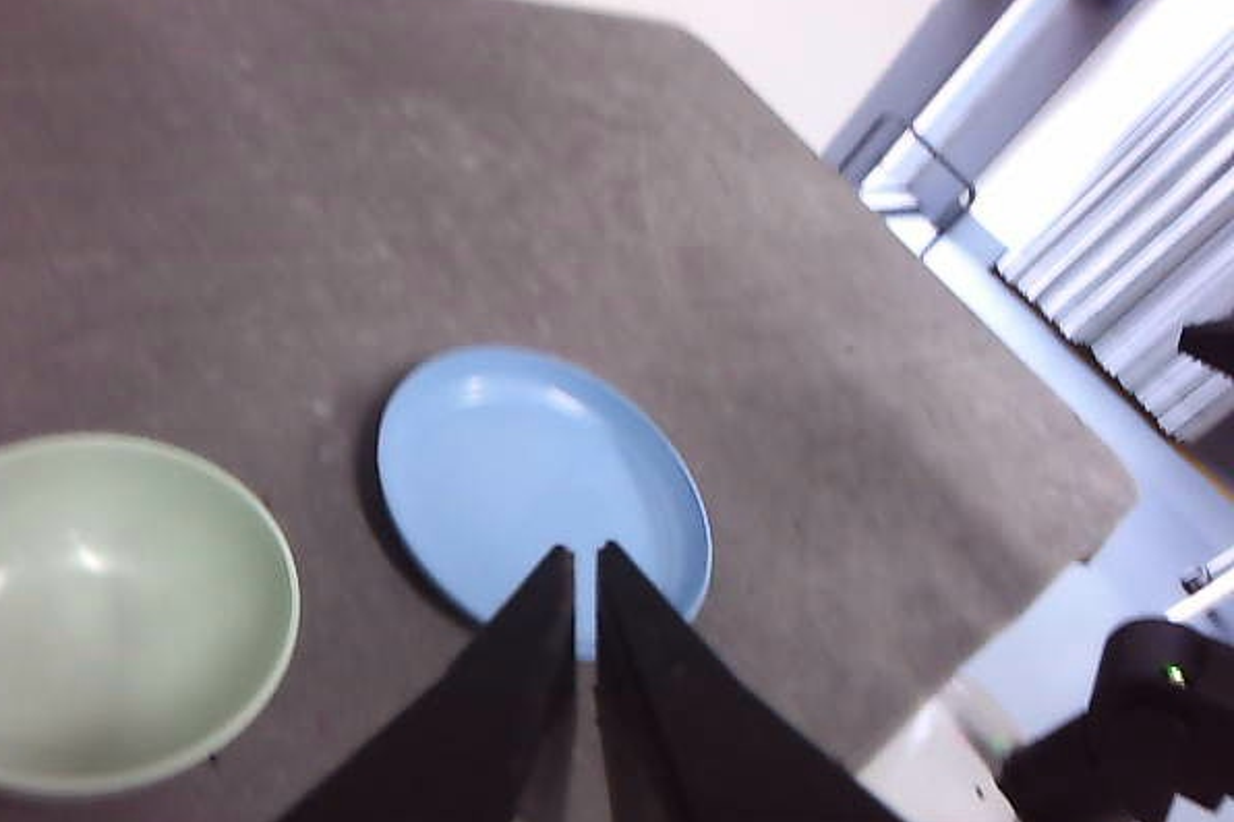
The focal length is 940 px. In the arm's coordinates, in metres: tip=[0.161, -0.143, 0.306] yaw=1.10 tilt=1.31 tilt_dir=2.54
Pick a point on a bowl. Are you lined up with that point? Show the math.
Bowl: at (98, 605)
Spot straight below the gripper: below the picture
Offset right in the picture ≈ -0.087 m
Offset up in the picture ≈ 0.159 m
Picture right, in the arm's axes = (cos(yaw), sin(yaw)) = (cos(1.10), sin(1.10)) = (0.454, 0.891)
Picture up, in the arm's axes = (-sin(yaw), cos(yaw)) = (-0.891, 0.454)
Move = offset right × picture right + offset up × picture up = -0.087 × (0.454, 0.891) + 0.159 × (-0.891, 0.454) = (-0.181, -0.005) m
Goal = tip + move = (0.161, -0.143) + (-0.181, -0.005) = (-0.020, -0.148) m
Length of the move = √((-0.181)² + (-0.005)²) = 0.181 m
Lined up (within 0.02 m)? 0.181 ≥ 0.02, so no
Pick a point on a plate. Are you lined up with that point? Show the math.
Plate: at (541, 481)
Spot straight below the gripper: below the picture
Offset right in the picture ≈ 0.098 m
Offset up in the picture ≈ 0.301 m
Picture right, in the arm's axes = (cos(yaw), sin(yaw)) = (cos(1.10), sin(1.10)) = (0.454, 0.891)
Picture up, in the arm's axes = (-sin(yaw), cos(yaw)) = (-0.891, 0.454)
Move = offset right × picture right + offset up × picture up = 0.098 × (0.454, 0.891) + 0.301 × (-0.891, 0.454) = (-0.224, 0.224) m
Goal = tip + move = (0.161, -0.143) + (-0.224, 0.224) = (-0.063, 0.081) m
Length of the move = √((-0.224)² + 0.224²) = 0.317 m
Lined up (within 0.02 m)? 0.317 ≥ 0.02, so no
